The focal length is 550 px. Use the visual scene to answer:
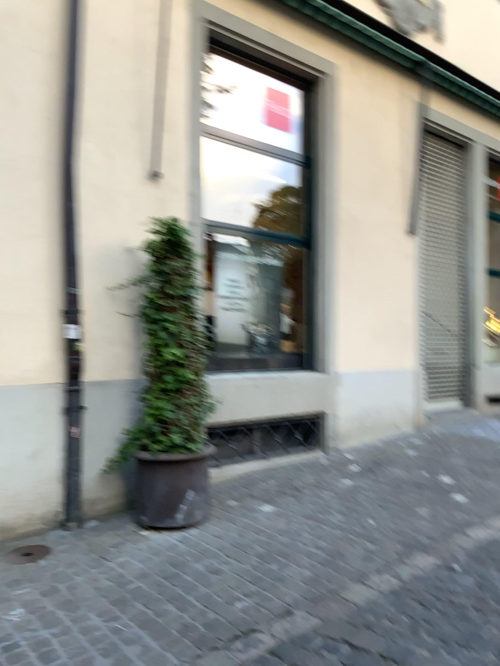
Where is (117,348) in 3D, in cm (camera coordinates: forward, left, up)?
(422, 101, -17)

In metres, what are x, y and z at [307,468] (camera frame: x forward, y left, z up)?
(4.77, -0.50, -1.23)

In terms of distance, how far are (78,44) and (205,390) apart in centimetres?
287

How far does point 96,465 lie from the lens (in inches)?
158

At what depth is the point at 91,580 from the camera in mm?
2988

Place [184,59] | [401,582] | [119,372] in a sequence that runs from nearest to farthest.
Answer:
[401,582] < [119,372] < [184,59]

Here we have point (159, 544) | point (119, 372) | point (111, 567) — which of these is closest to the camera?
point (111, 567)

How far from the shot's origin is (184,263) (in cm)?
412

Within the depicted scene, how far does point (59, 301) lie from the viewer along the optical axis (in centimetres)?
394

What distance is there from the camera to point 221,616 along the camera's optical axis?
2596 millimetres

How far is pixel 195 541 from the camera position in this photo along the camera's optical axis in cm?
343

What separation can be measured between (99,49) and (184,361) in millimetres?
2456

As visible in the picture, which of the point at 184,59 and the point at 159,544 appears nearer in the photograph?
the point at 159,544

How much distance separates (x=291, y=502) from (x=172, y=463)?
92 centimetres

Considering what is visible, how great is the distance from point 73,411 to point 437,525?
8.51 feet

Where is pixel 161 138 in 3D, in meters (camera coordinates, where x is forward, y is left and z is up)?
(4.55, 0.72, 1.55)

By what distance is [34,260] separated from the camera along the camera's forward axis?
3.81 m

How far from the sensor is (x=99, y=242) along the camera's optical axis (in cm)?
415

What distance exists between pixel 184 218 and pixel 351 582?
3073 millimetres

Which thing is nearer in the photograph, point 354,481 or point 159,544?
point 159,544

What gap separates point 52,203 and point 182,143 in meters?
1.31

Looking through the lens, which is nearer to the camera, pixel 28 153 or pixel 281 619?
pixel 281 619

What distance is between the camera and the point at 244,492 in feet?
14.0
